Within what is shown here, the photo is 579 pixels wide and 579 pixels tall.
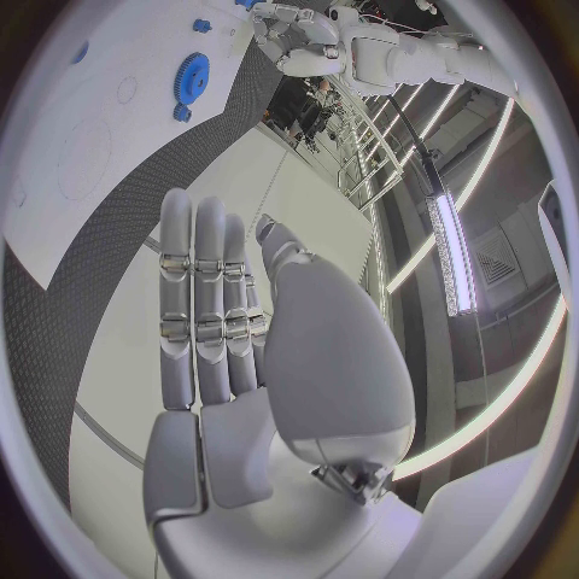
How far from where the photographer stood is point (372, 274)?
2.183 meters

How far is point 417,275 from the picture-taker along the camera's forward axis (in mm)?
1959

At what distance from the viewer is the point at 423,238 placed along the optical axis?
6.483 ft

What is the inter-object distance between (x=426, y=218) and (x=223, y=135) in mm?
3159

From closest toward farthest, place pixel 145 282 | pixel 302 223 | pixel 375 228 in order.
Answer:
pixel 145 282 → pixel 302 223 → pixel 375 228

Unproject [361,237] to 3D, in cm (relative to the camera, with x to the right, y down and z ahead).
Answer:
(69.2, -37.4, 133.5)

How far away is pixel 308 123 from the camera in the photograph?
1.406m

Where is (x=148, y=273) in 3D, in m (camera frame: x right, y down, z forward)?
(-0.775, -0.074, 0.747)

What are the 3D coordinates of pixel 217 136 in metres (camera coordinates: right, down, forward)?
(-0.165, -0.304, 0.319)

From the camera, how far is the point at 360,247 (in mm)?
1336

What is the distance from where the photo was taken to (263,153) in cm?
109.5

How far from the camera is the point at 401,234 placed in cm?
229.1

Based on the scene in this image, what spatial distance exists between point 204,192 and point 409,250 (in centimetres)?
279.5

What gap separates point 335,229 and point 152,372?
5.132ft

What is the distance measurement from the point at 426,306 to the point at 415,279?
0.429 m

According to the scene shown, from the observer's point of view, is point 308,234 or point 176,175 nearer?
point 176,175

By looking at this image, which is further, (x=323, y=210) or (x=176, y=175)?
(x=323, y=210)

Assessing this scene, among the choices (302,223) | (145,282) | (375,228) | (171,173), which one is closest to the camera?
(171,173)

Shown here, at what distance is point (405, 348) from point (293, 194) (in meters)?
2.109

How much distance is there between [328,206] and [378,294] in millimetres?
1319

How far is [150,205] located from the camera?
0.683ft

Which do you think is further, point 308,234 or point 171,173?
point 308,234

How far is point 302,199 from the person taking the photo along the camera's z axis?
3.932ft
